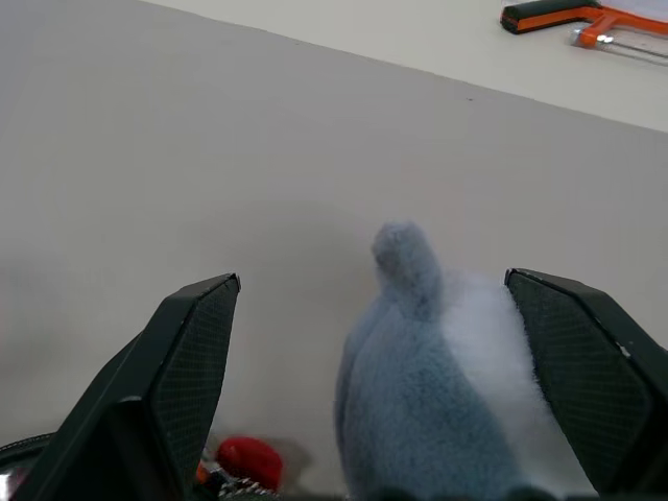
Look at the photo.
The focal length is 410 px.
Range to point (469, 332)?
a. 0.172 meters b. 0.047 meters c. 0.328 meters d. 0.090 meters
d.
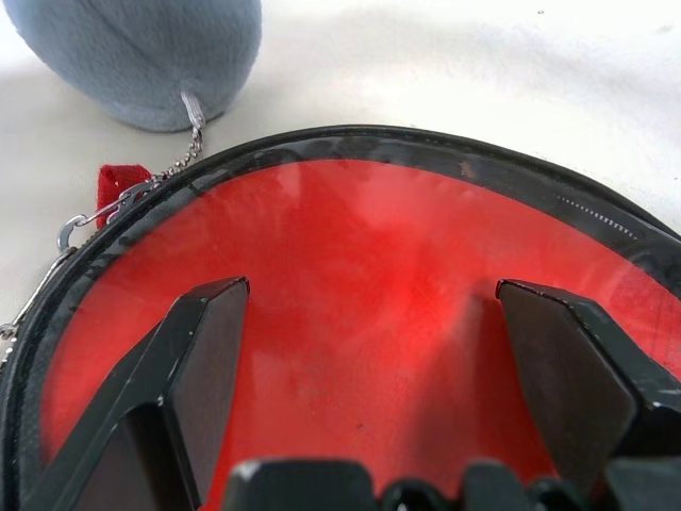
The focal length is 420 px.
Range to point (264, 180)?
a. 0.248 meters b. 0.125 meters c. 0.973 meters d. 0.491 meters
b.
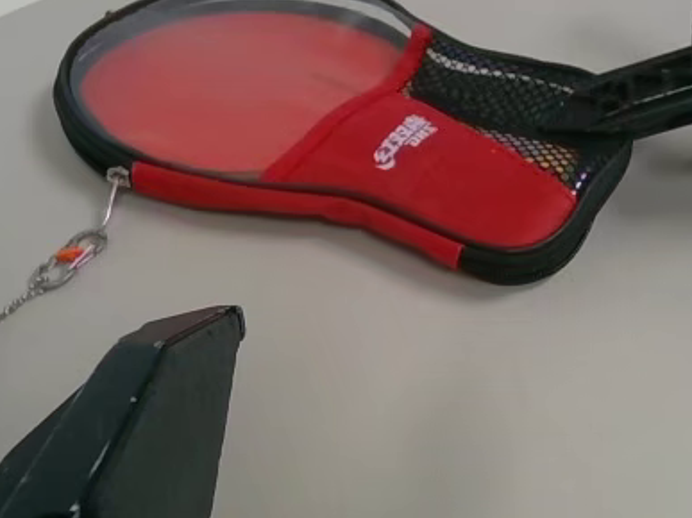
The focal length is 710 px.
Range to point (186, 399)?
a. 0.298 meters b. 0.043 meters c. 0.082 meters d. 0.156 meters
c.
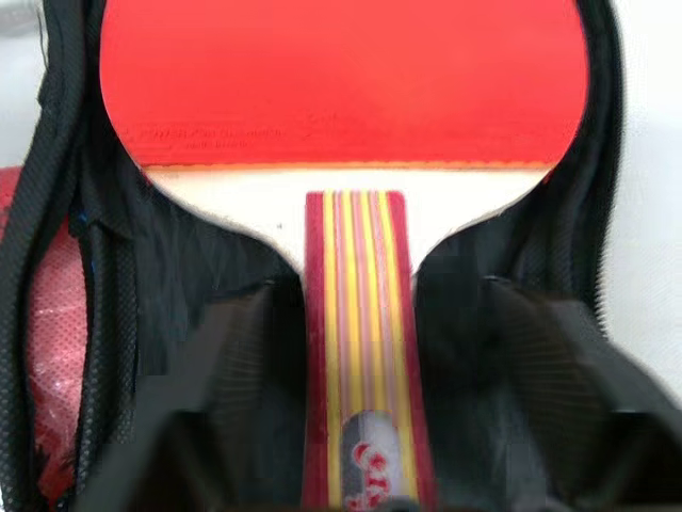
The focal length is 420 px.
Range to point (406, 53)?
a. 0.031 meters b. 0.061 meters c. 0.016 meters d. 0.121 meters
d.
